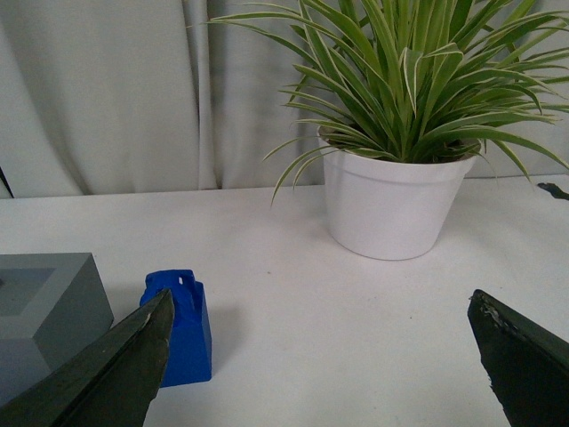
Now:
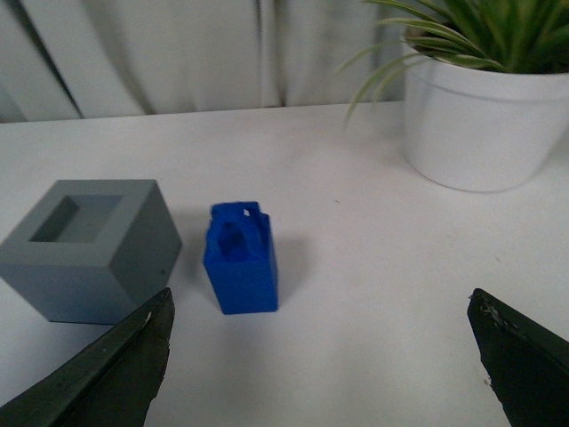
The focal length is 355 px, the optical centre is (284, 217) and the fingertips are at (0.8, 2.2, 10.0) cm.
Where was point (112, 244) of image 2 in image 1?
[39, 315]
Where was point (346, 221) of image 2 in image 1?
[277, 290]
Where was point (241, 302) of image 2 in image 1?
[172, 372]
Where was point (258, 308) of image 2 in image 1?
[190, 378]
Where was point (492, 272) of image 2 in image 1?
[406, 329]
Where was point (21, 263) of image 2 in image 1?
out of view
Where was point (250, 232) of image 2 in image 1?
[183, 297]
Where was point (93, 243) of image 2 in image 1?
[18, 315]
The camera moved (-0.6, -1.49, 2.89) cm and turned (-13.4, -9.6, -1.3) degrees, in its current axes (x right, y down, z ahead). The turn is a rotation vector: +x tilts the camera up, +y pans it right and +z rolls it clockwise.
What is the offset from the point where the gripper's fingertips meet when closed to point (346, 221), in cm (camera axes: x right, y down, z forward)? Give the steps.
Same point in image 1: (277, 290)
Lens distortion: small
With the camera's turn undone = (277, 290) rotated by (13.4, 9.6, 1.3) degrees = (336, 207)
Shift in y = 207 - 221 = -14 px
Pixels from centre = 207 - 217 = -10 px
Depth = (focal length * move down - pixels from centre * move ahead) / shift = (355 * (-1.49) - (-10) * 2.89) / (-14) = (-528.95 - (-28.9)) / (-14) = -500.05 / (-14) = 35.7 cm
Right of the camera = (x - centre x) * depth / focal length = (346 - 284) * 35.7 / 355 = 6.2 cm
Down from the camera = (y - centre y) * depth / focal length = (221 - 217) * 35.7 / 355 = 0.4 cm
From the fingertips = (right, down, depth) - fingertips = (6.2, 0.4, 35.7) - (0.8, 2.2, 10.0) = (5.4, -1.8, 25.7) cm
If I closed now, would that point be between the fingertips? no
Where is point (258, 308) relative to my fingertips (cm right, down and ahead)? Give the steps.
Same point in image 1: (190, 378)
Lens distortion: small
With the camera's turn undone = (190, 378) rotated by (13.4, 9.6, 1.3) degrees = (254, 282)
Shift in y = 282 - 308 = -26 px
Pixels from centre = 282 - 217 = 65 px
Depth = (focal length * move down - pixels from centre * move ahead) / shift = (355 * (-1.49) - 65 * 2.89) / (-26) = (-528.95 - 187.85) / (-26) = -716.8 / (-26) = 27.6 cm
Right of the camera = (x - centre x) * depth / focal length = (258 - 284) * 27.6 / 355 = -2.0 cm
Down from the camera = (y - centre y) * depth / focal length = (308 - 217) * 27.6 / 355 = 7.1 cm
From the fingertips = (right, down, depth) - fingertips = (-2.0, 7.1, 27.6) - (0.8, 2.2, 10.0) = (-2.8, 4.9, 17.6) cm
If I closed now, would that point be between the fingertips? no
